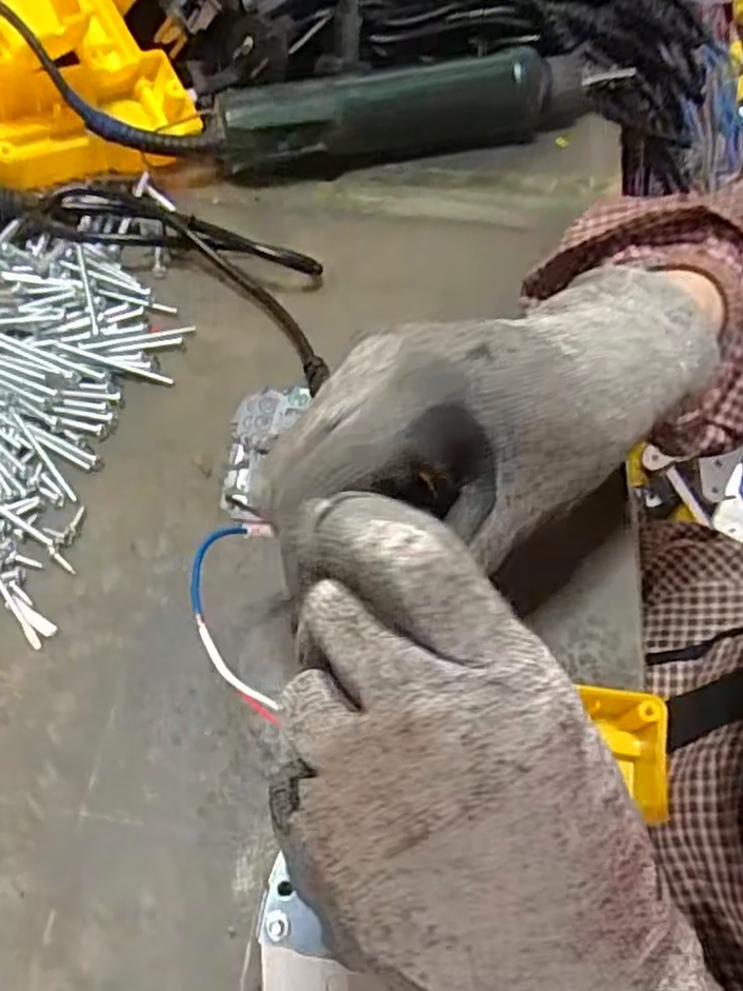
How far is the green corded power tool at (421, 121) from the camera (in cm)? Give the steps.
Opposite edges: (222, 134), (628, 75)
Physical size across the view ≈ 23.6 cm
Apparent size = √((628 - 222)² + (134 - 75)²) = 410 px
Focal length ≈ 730 px
Depth = focal length · physical size / apparent size = 730 · 23.6 / 410 = 42.0 cm
